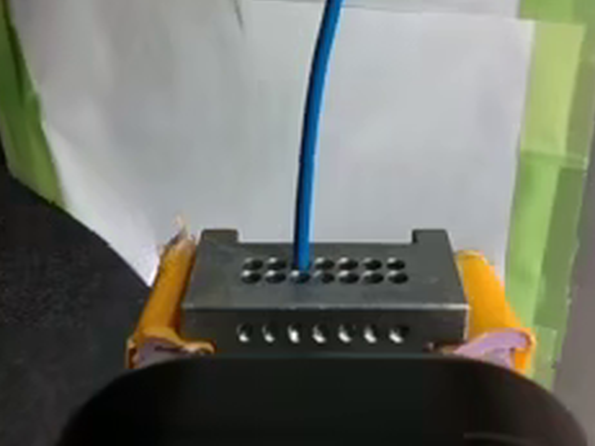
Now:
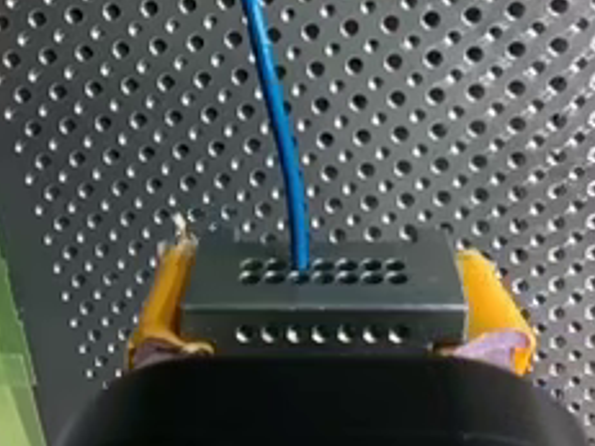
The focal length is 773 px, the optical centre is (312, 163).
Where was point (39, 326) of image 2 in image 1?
[587, 308]
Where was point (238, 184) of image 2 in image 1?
out of view
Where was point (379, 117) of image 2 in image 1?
out of view
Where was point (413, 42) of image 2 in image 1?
out of view
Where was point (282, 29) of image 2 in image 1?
out of view
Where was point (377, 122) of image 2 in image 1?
out of view
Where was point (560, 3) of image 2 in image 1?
out of view
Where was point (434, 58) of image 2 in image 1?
out of view
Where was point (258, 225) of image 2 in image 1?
out of view
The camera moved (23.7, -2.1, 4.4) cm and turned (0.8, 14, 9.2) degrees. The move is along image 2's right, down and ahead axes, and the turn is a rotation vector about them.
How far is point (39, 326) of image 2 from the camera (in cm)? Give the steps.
In image 1: (587, 308)
Lens distortion: small
Without the rotation = (587, 308) rotated by (-0.8, -14, -9.2) degrees = (408, 282)
Parallax in x = 408 - 39 = 369 px
Pixels from centre = 408 - 312 = 96 px
Depth = (focal length × move right - pixels from centre × move ahead) / parallax = (773 × 23.7 - 96 × 4.4) / 369 = (18320.1 - 422.4) / 369 = 17897.7 / 369 = 48.5 cm
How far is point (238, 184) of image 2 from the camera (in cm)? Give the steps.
In image 1: out of view, so can't triangulate
Depth by eye ≈ 43.3 cm
